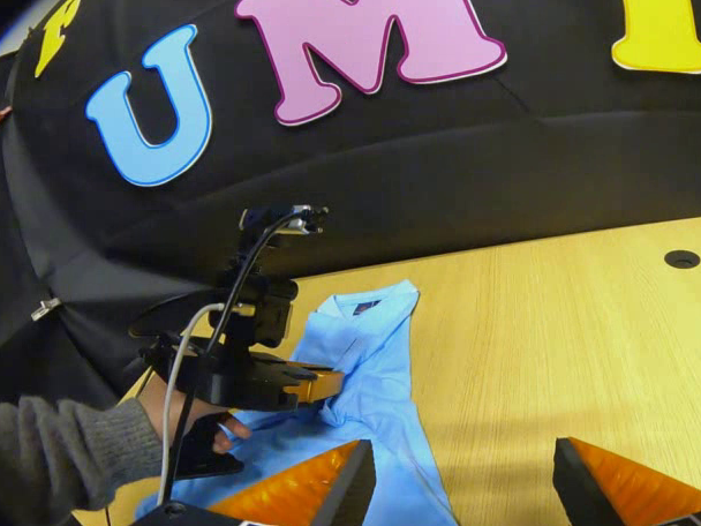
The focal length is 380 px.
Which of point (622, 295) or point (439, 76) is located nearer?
point (622, 295)

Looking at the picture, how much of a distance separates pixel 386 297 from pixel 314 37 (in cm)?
44.2

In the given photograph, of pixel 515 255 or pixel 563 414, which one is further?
pixel 515 255

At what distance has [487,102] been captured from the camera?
43.2 cm

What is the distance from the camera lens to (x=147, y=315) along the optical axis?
85.8 cm

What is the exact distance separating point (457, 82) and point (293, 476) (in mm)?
505

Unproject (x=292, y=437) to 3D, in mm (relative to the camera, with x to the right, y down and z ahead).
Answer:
(-72, 200, 342)

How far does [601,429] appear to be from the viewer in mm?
202

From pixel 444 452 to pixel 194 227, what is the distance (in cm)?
67.8

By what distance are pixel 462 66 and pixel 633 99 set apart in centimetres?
24.4

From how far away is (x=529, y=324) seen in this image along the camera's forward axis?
1.161ft

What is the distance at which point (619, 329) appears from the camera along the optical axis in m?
0.282

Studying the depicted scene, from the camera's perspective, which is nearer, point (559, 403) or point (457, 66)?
point (559, 403)

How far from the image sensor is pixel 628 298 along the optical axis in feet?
1.028

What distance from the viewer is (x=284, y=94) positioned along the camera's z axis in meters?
0.505

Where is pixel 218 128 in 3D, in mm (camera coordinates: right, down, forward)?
(-242, -256, 570)

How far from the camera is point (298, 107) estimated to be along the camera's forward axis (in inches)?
20.19

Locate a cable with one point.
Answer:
(165, 413)
